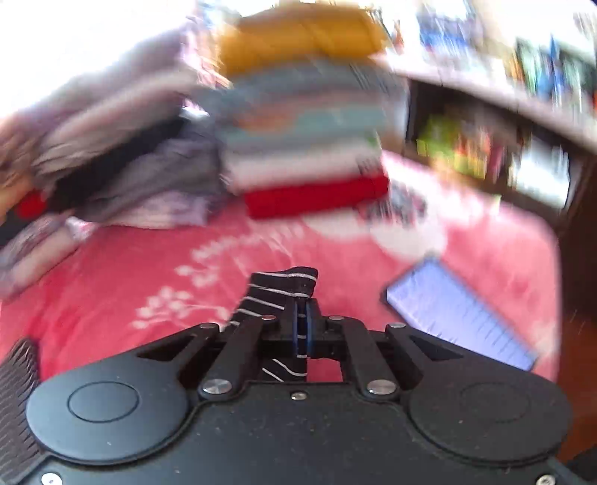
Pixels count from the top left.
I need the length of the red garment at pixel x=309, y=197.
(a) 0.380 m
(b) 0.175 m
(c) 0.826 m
(b) 0.175 m

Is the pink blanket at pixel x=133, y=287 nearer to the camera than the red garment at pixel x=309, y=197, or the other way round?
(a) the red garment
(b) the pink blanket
(b) the pink blanket

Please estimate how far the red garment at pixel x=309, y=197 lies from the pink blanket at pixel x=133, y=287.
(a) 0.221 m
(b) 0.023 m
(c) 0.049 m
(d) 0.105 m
(a) 0.221 m

